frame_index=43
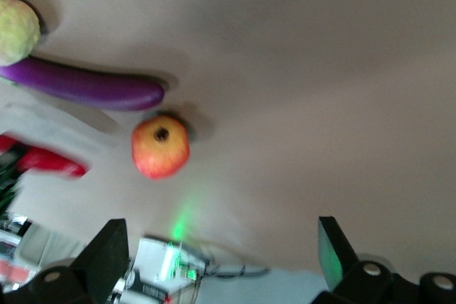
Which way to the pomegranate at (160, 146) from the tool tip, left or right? left
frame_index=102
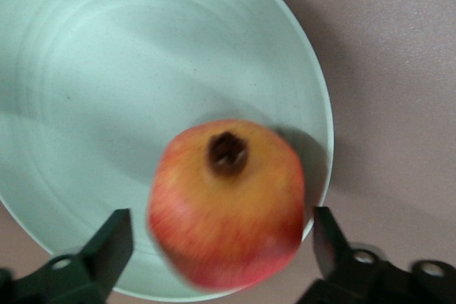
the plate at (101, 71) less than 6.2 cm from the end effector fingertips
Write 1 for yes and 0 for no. 0
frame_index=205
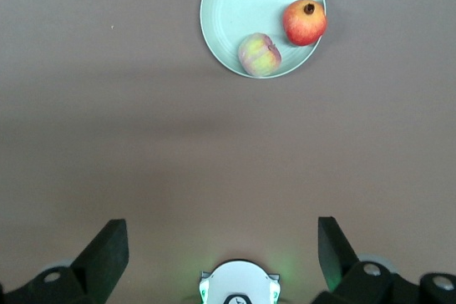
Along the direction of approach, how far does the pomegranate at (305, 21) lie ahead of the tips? 37.8 cm
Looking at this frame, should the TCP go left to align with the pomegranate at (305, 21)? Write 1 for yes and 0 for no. 0
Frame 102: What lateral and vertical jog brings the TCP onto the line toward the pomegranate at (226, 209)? right by 0.3 cm, then up by 2.0 cm
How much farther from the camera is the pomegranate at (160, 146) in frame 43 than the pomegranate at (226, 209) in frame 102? 24.4 cm
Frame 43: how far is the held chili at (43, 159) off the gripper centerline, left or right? left by 29.8 cm
